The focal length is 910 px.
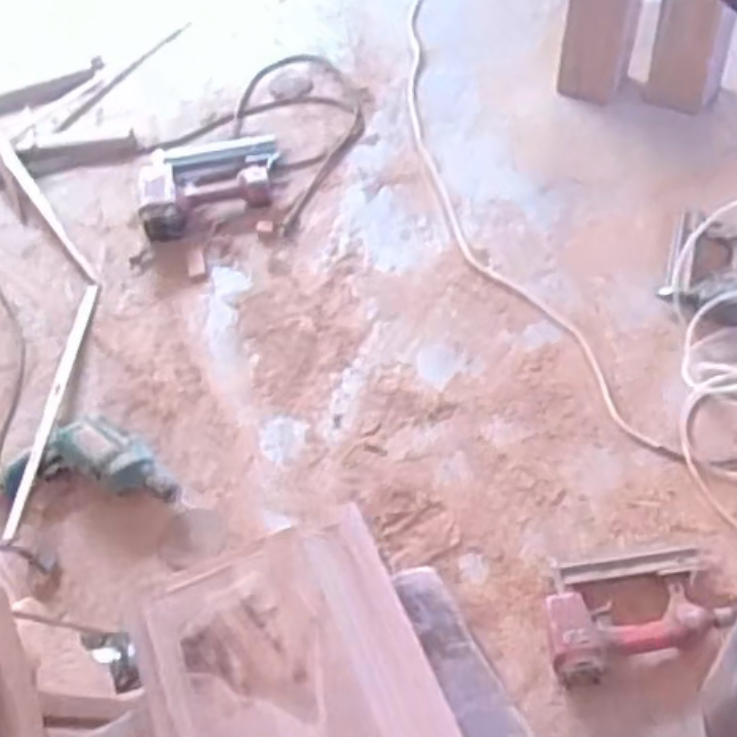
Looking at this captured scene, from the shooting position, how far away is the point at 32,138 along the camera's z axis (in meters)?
1.820

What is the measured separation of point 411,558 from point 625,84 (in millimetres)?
1120

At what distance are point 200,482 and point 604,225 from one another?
2.889 feet

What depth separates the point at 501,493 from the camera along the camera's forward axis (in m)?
1.372

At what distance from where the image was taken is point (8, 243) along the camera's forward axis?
1706mm

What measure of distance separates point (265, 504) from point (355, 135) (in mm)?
841

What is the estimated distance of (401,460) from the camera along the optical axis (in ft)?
4.633

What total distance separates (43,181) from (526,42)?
104.1cm

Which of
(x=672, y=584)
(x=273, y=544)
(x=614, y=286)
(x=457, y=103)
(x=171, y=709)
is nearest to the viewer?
(x=171, y=709)

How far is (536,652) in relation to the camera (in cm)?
122.7

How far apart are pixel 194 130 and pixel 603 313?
0.875 metres

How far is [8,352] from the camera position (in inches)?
61.77

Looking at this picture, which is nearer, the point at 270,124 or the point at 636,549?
the point at 636,549

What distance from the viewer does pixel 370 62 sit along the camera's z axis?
6.400 feet

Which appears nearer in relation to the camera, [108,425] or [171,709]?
[171,709]

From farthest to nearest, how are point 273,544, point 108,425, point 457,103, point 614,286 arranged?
point 457,103, point 614,286, point 108,425, point 273,544

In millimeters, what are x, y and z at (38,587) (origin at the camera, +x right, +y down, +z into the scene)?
(-475, 315, 1330)

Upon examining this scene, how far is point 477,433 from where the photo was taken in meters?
1.438

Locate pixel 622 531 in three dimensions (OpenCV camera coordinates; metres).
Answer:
(0.368, 0.237, 1.329)

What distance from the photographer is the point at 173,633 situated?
0.535 meters

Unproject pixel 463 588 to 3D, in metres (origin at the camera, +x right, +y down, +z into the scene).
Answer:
(0.133, 0.308, 1.288)

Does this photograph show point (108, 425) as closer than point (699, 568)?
No

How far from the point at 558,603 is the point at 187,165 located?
1.063m
